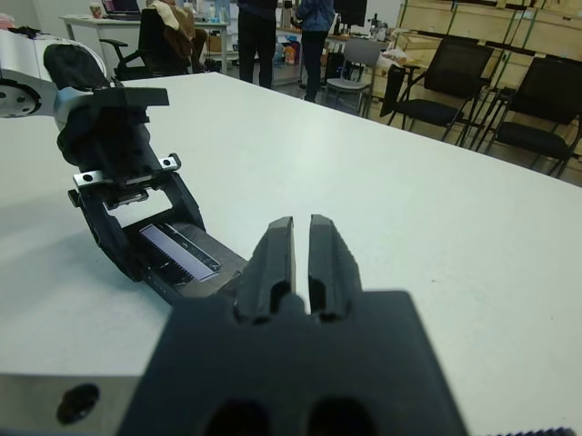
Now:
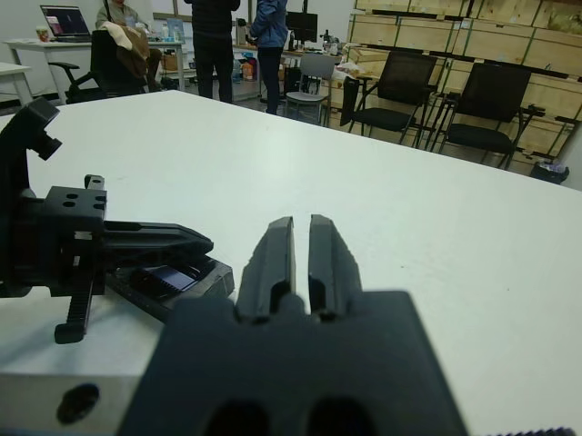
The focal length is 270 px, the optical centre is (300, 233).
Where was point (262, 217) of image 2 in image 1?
[287, 209]
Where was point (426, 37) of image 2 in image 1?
[483, 26]
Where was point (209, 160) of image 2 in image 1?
[242, 146]
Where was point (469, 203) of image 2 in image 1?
[514, 213]
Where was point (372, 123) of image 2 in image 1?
[415, 115]
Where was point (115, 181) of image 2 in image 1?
hidden
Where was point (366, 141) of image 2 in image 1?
[405, 135]
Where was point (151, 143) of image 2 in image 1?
[188, 125]
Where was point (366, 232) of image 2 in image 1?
[394, 235]
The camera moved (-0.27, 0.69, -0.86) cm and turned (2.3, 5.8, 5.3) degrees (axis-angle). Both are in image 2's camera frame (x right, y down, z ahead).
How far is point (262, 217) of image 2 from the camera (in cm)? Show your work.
Match in image 1: (287, 209)
Lens distortion: small
Corrected for the turn = (287, 209) rotated by (-2.3, -5.8, -5.3) degrees = (258, 222)
Disparity in y = 222 − 217 = 5 px, too small to triangulate
Depth by eye ≈ 32.2 cm
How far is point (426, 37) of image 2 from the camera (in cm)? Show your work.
Match in image 1: (483, 26)
Lens distortion: small
Corrected for the turn = (483, 26) rotated by (-2.3, -5.8, -5.3) degrees = (424, 40)
Disparity in y = 40 − 37 = 3 px, too small to triangulate
Depth by eye ≈ 224.1 cm
